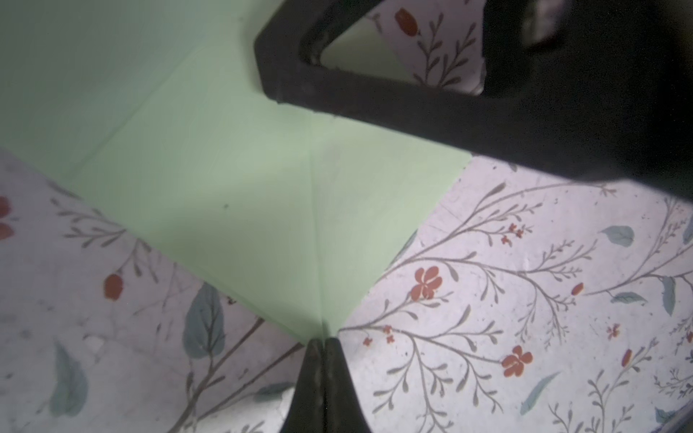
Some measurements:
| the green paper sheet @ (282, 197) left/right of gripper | left |
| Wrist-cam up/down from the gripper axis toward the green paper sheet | up |
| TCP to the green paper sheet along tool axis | 1.7 cm |
